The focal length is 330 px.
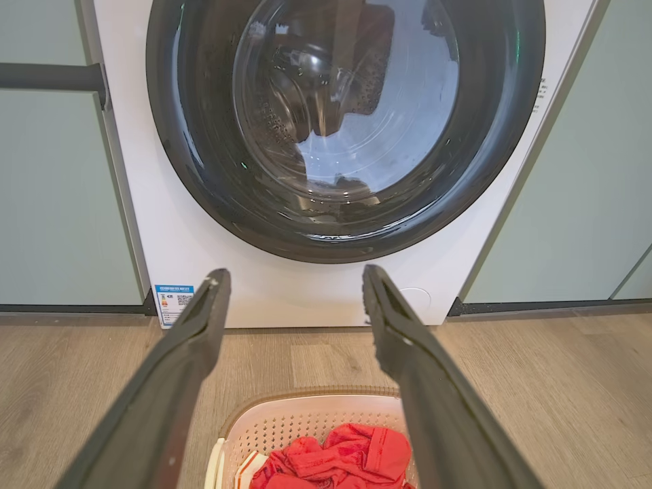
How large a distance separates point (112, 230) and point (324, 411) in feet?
1.39

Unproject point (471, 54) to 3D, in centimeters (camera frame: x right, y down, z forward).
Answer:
(18.0, -23.6, 41.1)

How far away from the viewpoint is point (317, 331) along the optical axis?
719 millimetres

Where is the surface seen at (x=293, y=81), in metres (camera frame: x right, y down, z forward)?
(-0.042, -0.214, 0.424)

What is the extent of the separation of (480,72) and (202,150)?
37.0 cm

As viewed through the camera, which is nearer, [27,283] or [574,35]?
[574,35]

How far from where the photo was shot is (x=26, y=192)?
17.48 inches

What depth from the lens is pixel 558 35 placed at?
42.8cm

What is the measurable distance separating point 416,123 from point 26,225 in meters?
0.61

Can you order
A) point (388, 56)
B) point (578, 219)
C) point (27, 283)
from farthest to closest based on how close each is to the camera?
point (578, 219) > point (27, 283) > point (388, 56)

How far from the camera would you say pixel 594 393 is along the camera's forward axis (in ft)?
2.28

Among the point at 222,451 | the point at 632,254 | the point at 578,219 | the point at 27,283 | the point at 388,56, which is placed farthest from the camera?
the point at 632,254

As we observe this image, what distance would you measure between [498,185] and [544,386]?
0.44 m

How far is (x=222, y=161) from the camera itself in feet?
1.44

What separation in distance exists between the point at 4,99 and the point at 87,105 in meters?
0.10

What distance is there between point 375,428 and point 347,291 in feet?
0.79

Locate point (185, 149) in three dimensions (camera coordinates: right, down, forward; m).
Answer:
(-0.180, -0.122, 0.410)

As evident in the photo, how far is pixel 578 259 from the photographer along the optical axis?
0.72 metres

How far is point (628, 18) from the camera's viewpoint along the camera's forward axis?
1.451ft

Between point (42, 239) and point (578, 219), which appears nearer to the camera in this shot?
point (42, 239)

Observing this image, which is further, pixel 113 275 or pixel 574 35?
pixel 113 275

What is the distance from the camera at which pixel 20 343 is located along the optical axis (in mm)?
599

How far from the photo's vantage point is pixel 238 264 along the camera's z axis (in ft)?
1.85
